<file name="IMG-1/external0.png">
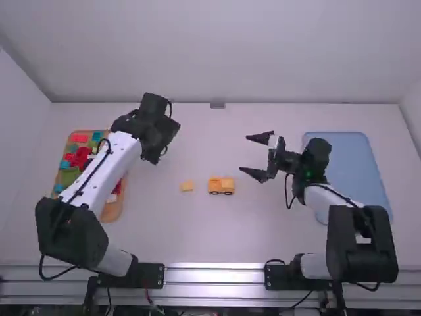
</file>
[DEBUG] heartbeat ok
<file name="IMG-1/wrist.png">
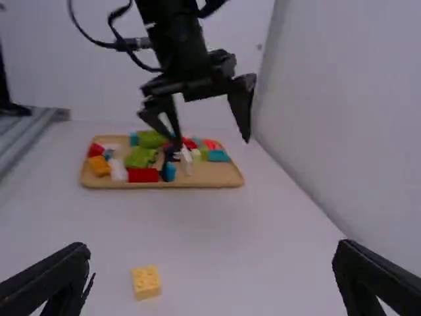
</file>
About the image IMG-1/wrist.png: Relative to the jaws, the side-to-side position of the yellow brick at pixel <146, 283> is 88mm left.
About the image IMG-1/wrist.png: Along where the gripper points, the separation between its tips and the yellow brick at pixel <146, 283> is 166mm.
